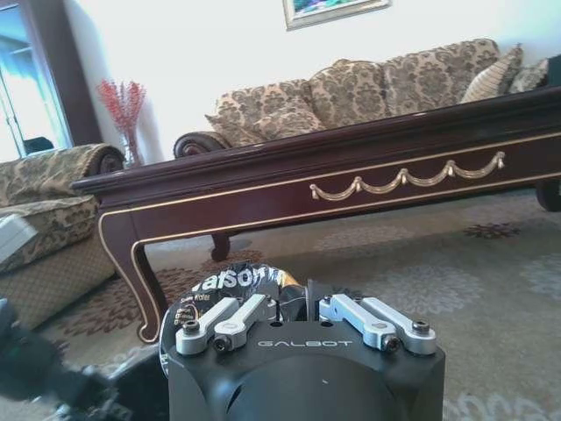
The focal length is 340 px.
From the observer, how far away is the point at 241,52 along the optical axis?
9.114 ft

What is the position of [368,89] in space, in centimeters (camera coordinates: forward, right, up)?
(244.0, 65.9, 88.2)

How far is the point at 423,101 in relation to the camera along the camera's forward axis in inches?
92.19

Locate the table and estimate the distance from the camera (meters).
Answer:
(351, 161), 0.829 meters

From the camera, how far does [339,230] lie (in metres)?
1.80

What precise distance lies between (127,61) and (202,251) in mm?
1988

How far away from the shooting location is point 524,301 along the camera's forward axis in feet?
2.81

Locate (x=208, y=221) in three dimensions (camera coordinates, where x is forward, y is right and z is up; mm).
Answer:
(913, -180, -23)

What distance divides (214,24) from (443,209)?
88.40 inches

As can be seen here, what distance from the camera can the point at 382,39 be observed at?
2.63 meters

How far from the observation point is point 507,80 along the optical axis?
6.192 ft

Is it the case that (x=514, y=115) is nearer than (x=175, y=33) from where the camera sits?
Yes

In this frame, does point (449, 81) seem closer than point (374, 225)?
No

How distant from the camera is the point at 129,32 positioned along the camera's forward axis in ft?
9.34

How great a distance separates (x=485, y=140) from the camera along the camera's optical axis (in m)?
0.78

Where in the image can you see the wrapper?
(230,282)

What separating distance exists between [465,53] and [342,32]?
35.50 inches

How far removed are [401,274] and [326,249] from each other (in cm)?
44.4

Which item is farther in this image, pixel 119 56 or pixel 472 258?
pixel 119 56
